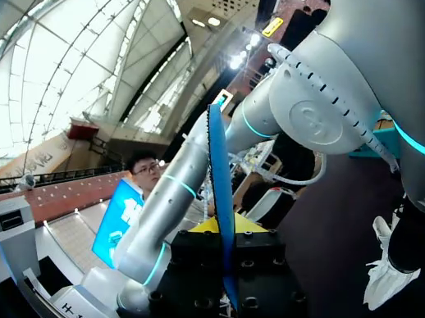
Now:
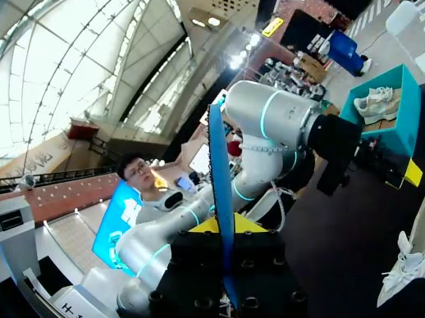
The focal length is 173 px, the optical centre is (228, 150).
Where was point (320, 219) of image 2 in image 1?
[320, 218]
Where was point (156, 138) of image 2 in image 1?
[156, 138]
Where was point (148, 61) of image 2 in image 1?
[148, 61]
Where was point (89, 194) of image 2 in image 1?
[89, 194]
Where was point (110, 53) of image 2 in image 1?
[110, 53]
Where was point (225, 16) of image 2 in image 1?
[225, 16]
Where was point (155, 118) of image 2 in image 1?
[155, 118]
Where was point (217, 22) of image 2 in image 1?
[217, 22]
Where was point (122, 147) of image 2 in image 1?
[122, 147]
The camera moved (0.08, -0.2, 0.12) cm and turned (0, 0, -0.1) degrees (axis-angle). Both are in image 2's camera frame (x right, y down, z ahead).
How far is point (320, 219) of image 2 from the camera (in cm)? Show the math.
Same point in image 1: (320, 218)
Lens distortion: too large to triangulate
Depth ≈ 59.7 cm
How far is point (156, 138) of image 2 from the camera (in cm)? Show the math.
Same point in image 1: (156, 138)
Lens distortion: too large to triangulate
Depth ≈ 698.3 cm
